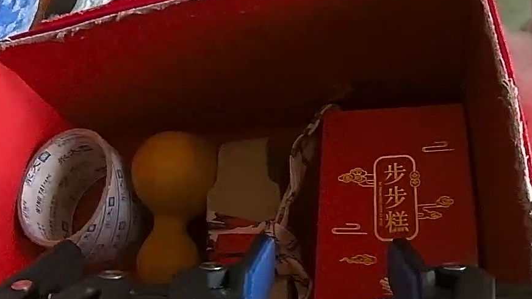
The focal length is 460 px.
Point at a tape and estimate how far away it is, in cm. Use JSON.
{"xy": [74, 159], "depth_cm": 28.8}
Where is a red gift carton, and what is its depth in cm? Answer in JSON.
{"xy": [395, 176], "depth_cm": 23.7}
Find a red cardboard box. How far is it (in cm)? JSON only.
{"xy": [127, 71], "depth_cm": 24.9}
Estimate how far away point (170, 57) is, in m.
0.240
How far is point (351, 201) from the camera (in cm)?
23.4
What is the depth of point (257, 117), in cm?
28.0
